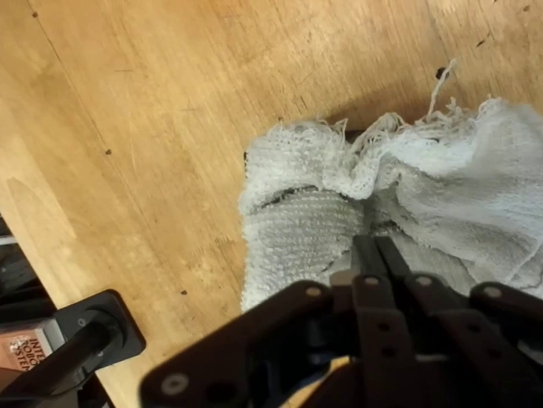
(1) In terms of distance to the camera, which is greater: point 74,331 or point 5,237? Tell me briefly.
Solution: For point 74,331 versus point 5,237, the deeper object is point 5,237.
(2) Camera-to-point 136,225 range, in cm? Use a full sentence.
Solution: In this image, the depth of point 136,225 is roughly 41.7 cm.
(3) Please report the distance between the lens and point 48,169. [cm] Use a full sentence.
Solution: The distance between the camera and point 48,169 comes out to 42.6 cm.
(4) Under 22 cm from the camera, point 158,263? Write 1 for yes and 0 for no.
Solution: 0
